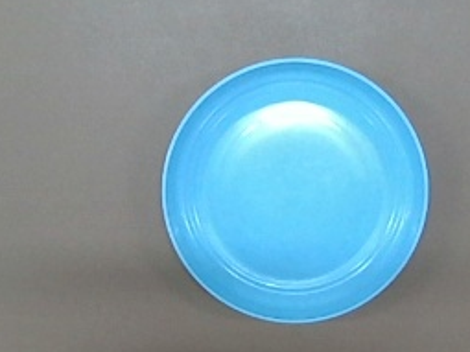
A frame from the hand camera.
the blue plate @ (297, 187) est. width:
19.7 cm
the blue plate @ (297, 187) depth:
54.8 cm
